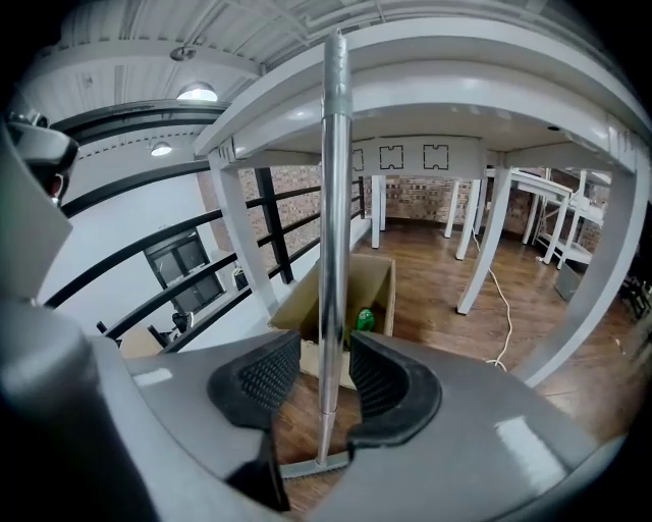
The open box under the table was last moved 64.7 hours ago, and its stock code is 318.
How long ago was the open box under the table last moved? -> 64.7 hours ago
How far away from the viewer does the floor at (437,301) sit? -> Approx. 26.9 inches.
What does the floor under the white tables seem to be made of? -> It seems to be made of brown wooden boards.
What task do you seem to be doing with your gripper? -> Handling a shiny rod
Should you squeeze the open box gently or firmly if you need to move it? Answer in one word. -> Gently
